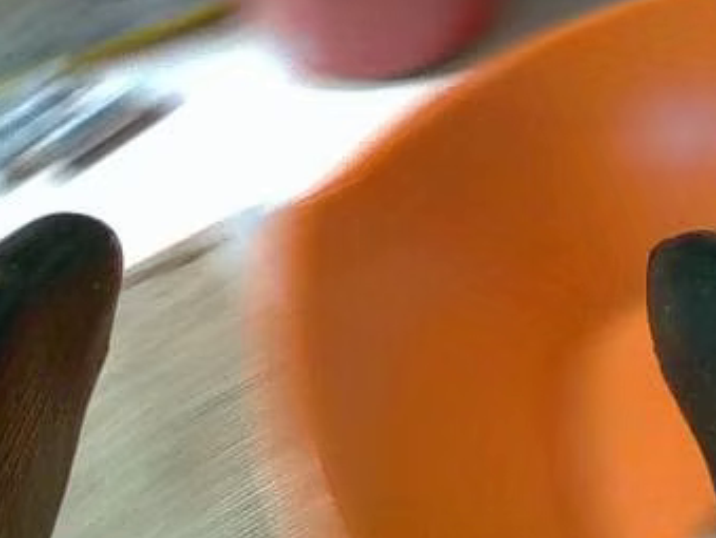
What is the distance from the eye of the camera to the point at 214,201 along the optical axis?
0.937 feet

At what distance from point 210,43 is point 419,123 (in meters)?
0.178

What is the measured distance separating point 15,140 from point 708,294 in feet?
0.937

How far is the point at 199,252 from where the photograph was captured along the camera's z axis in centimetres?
27.2

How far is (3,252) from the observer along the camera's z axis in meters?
0.087

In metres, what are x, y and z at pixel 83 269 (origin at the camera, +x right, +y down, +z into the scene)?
(-0.029, 0.000, 0.090)

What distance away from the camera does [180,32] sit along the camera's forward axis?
1.135 ft

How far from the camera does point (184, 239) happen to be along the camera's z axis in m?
0.278

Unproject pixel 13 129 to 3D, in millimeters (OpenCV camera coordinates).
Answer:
(-133, -54, 320)

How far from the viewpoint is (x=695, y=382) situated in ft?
0.310

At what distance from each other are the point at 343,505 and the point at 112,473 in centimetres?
10.0

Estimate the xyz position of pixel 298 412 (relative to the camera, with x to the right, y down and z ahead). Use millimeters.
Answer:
(-11, 26, 160)

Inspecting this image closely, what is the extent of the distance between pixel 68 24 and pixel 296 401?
0.233 metres

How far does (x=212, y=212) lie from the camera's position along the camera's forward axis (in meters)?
0.283

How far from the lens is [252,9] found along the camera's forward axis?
0.972ft

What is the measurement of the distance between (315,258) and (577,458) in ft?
0.250

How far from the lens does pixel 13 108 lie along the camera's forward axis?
0.326 meters
